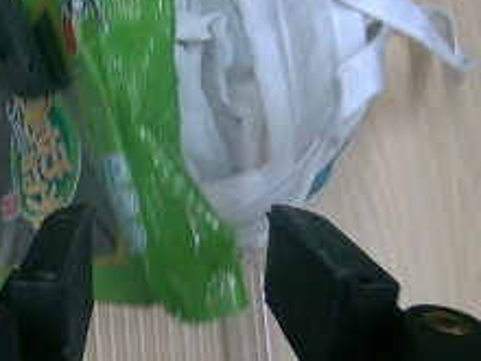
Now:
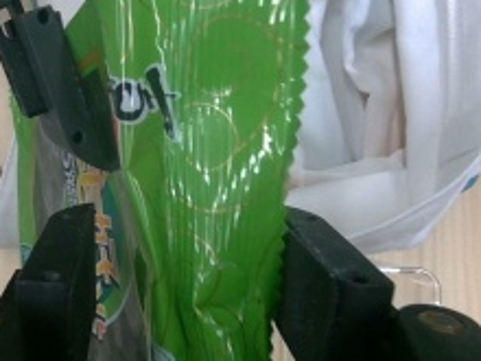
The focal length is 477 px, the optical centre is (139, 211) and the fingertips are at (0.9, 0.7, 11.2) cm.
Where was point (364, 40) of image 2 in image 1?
[233, 79]
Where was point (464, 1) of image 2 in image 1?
[295, 42]
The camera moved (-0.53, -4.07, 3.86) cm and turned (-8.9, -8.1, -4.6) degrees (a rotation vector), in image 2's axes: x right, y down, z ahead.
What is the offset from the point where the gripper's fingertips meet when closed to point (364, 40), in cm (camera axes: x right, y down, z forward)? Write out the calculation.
Same point in image 1: (233, 79)
Lens distortion: small
Without the rotation = (233, 79) rotated by (8.9, 8.1, 4.6) degrees = (328, -1)
Disparity in y = -1 - 40 = -41 px
Pixels from centre = -1 - 211 = -212 px
Depth = (focal length * move down - pixels from centre * move ahead) / disparity = (477 * (-4.07) - (-212) * 3.86) / (-41) = (-1941.39 - (-818.32)) / (-41) = -1123.07 / (-41) = 27.4 cm
Right of the camera ~ 13.0 cm
Down from the camera ~ -9.9 cm
Offset = (right, down, depth) - fingertips = (13.0, -9.9, 27.4) - (0.9, 0.7, 11.2) = (12.1, -10.6, 16.2) cm
Between the fingers? no
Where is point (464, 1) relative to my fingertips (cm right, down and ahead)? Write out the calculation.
Same point in image 1: (295, 42)
Lens distortion: small
Without the rotation = (295, 42) rotated by (8.9, 8.1, 4.6) degrees = (407, -43)
Disparity in x = 407 - 464 = -57 px
Pixels from centre = 407 - 139 = 268 px
Depth = (focal length * move right - pixels from centre * move ahead) / disparity = (477 * (-0.53) - 268 * 3.86) / (-57) = (-252.81 - 1034.48) / (-57) = -1287.29 / (-57) = 22.6 cm
Right of the camera ~ 15.6 cm
Down from the camera ~ -10.0 cm
Offset = (right, down, depth) - fingertips = (15.6, -10.0, 22.6) - (0.9, 0.7, 11.2) = (14.7, -10.7, 11.4) cm
Between the fingers? no
